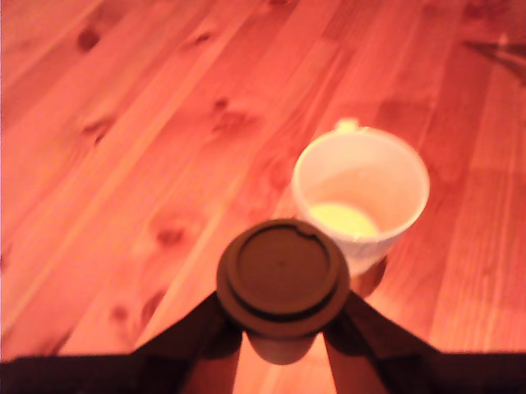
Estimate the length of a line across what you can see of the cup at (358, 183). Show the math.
Actual size: about 8.3 cm
Edges: (319, 138), (402, 235)
Apparent size = sqrt((402 - 319)^2 + (235 - 138)^2) = 128 px
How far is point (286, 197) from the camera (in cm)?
31.9
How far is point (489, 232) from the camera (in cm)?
29.5
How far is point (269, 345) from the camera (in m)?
0.099
